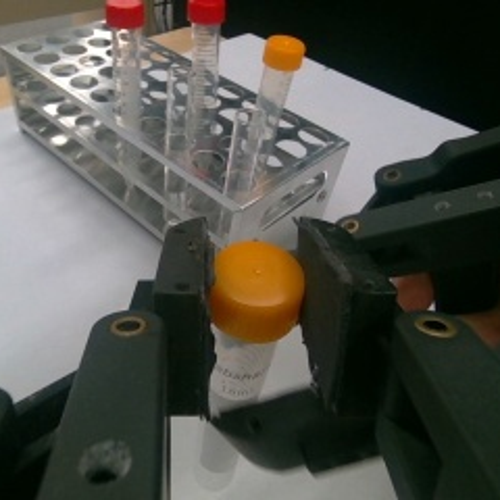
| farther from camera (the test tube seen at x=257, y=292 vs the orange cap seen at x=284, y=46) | The orange cap |
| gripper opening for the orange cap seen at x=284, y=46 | 19 millimetres |
